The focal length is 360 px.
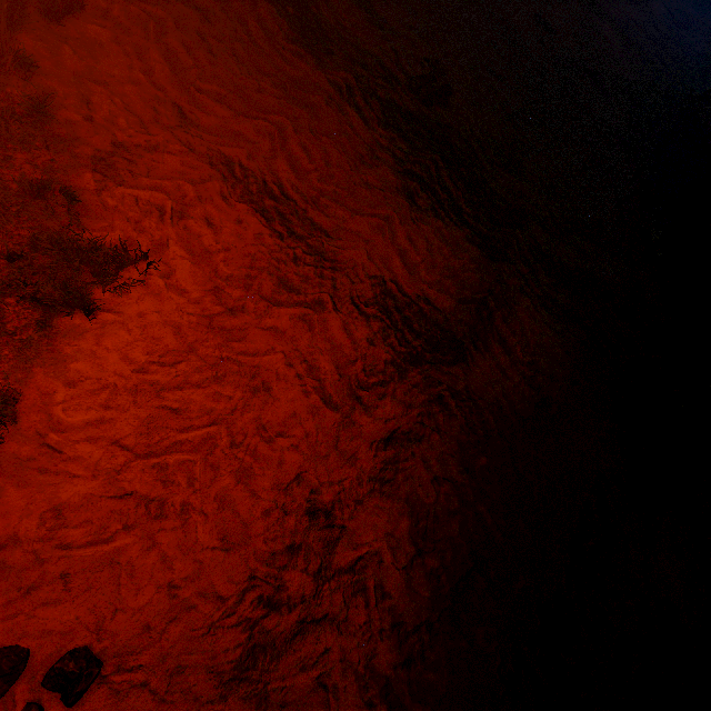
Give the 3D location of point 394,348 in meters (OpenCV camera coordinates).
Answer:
(0.36, -0.07, 3.20)

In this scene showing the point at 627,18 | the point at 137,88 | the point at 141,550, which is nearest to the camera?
the point at 141,550

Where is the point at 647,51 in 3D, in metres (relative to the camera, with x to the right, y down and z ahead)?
(9.82, -10.24, 11.98)

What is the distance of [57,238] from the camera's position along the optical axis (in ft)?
7.22

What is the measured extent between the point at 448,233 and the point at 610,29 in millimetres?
12748

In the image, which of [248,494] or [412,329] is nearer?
[248,494]

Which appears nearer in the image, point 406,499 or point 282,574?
point 282,574

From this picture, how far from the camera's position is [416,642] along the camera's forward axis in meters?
2.42

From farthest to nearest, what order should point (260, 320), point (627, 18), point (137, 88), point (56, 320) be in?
1. point (627, 18)
2. point (137, 88)
3. point (260, 320)
4. point (56, 320)

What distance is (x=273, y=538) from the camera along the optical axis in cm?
226

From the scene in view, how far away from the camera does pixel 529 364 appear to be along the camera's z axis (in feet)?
12.8

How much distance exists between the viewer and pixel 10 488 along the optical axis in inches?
72.1

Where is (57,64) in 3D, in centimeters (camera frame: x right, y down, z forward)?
(-229, -223, 272)

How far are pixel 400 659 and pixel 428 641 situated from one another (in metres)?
0.23

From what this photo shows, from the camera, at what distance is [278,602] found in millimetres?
2162

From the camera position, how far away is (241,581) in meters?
2.12

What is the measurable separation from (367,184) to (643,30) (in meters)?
17.0

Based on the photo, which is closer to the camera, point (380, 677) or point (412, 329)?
point (380, 677)

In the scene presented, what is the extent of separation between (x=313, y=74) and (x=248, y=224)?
7.78 feet

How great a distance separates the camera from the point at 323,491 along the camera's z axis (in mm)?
2480

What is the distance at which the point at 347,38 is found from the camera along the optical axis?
458cm

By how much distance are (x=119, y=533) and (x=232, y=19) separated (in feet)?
16.1

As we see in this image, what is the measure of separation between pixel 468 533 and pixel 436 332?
5.80ft
